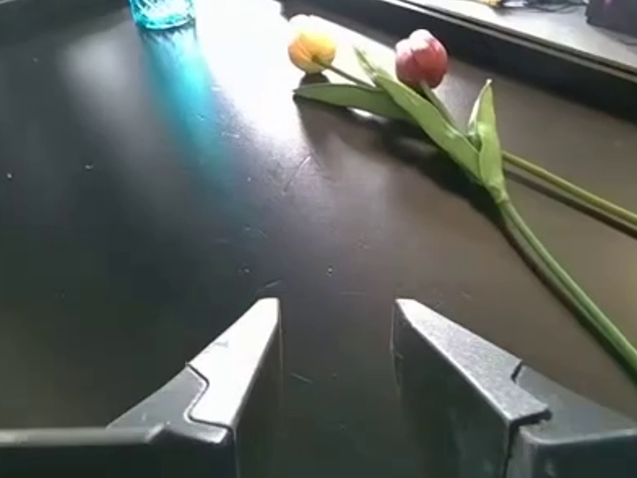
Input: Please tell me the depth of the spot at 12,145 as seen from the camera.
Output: 31.7 centimeters
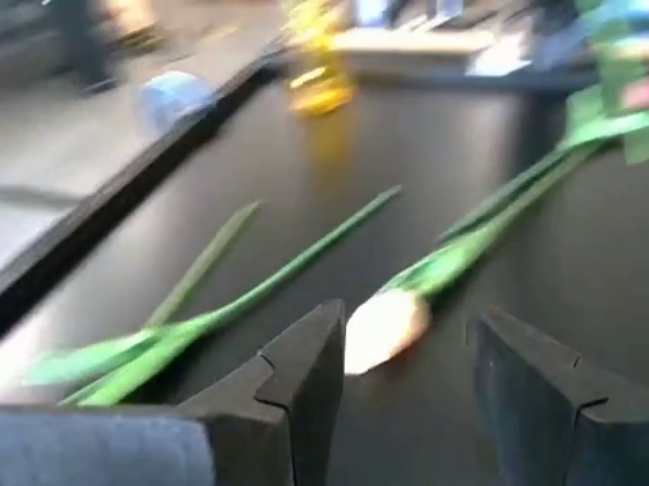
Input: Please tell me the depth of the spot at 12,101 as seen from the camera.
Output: 299.0 centimeters
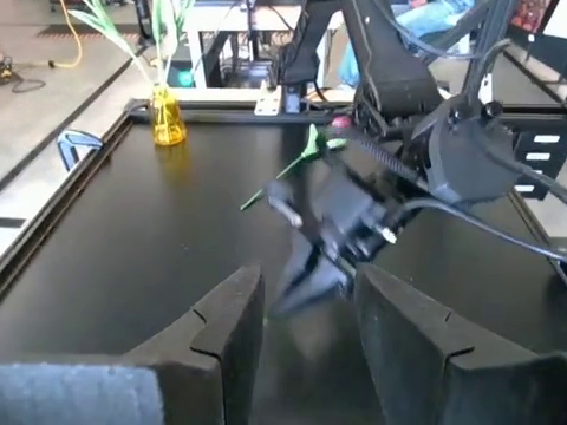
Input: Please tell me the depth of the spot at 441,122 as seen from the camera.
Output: 27.2 centimeters
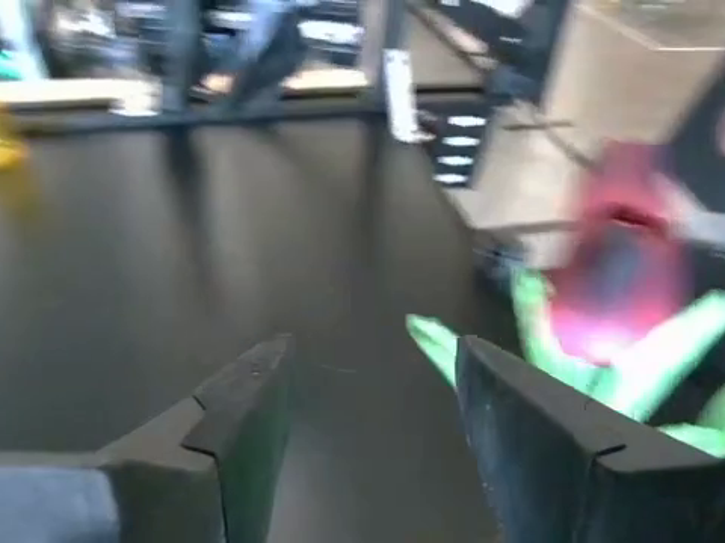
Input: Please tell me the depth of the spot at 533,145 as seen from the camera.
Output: 263.5 centimeters
